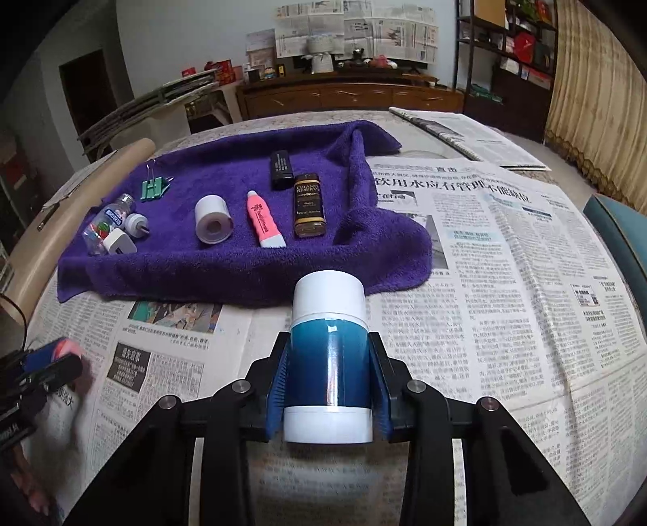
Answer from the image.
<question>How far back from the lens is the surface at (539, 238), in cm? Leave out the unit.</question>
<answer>16.9</answer>
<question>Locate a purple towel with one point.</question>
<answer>(227, 259)</answer>
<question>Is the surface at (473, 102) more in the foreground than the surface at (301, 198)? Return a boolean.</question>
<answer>False</answer>
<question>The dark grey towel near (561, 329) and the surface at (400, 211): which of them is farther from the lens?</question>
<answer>Can't see any dark grey towel.</answer>
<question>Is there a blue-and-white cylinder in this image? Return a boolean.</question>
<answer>True</answer>
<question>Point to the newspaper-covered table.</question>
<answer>(506, 283)</answer>
